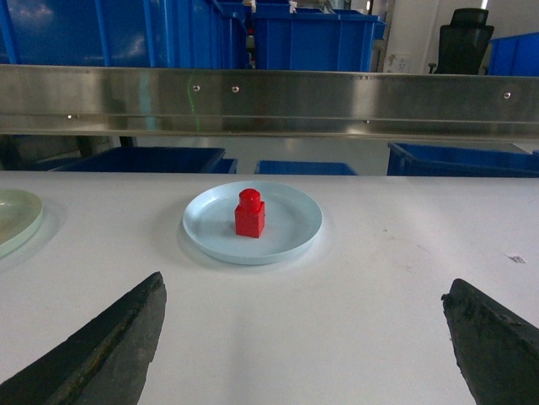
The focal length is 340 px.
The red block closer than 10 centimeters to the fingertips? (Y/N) N
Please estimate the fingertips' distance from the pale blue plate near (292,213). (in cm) 38
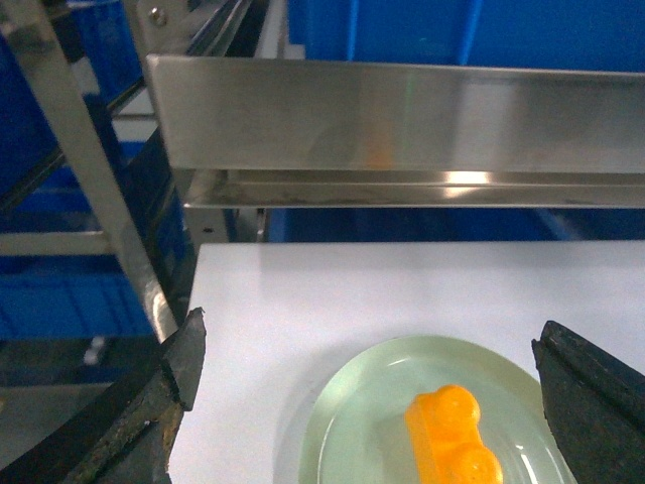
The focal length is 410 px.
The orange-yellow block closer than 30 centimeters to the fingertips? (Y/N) Y
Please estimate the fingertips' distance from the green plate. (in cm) 18
